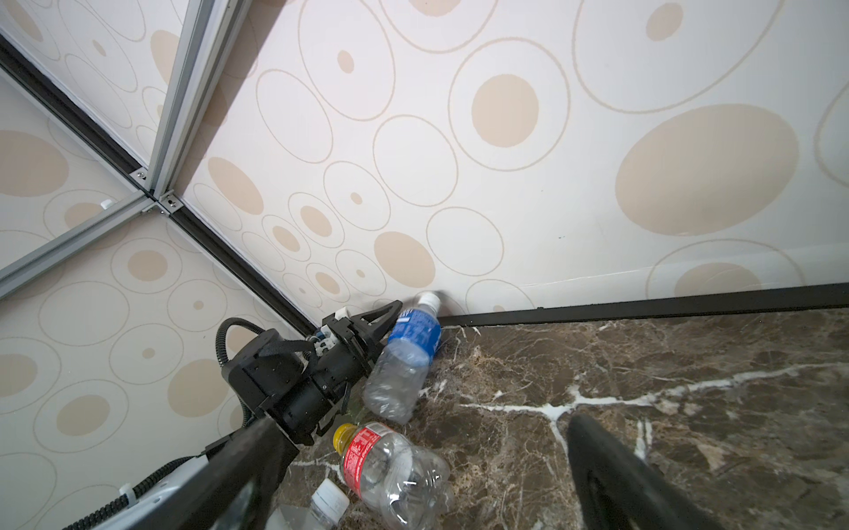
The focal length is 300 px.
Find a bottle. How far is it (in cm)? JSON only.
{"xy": [396, 380], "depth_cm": 34.4}
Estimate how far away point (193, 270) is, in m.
0.635
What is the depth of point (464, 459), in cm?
28.4
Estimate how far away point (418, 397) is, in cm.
37.2
